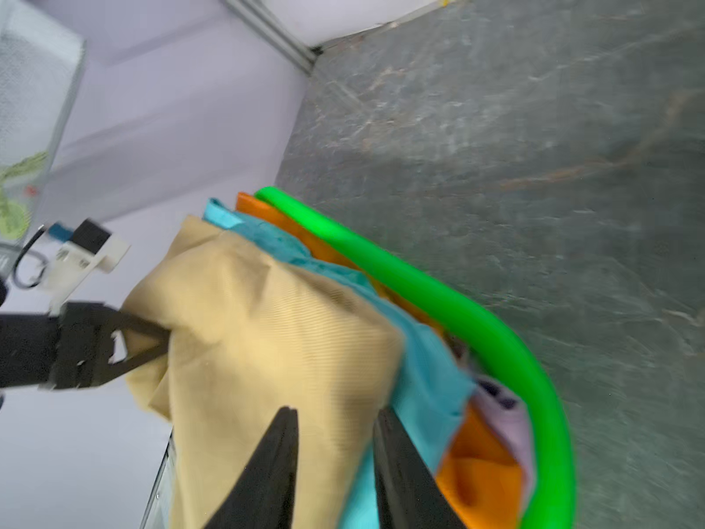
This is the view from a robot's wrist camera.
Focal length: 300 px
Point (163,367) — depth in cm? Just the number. 30.1
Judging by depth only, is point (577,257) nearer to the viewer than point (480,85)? yes
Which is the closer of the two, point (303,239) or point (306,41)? point (303,239)
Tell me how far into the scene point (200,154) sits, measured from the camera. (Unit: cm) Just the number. 48.6
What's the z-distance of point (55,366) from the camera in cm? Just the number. 21.3
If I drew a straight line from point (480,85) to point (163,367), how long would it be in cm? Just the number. 41.0
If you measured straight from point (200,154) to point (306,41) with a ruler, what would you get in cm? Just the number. 27.2
